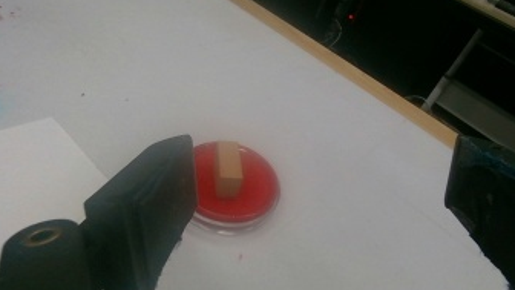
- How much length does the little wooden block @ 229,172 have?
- 3.9 cm
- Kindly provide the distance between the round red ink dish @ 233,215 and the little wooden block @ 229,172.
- 2.9 cm
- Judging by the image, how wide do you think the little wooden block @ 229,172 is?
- 1.7 cm
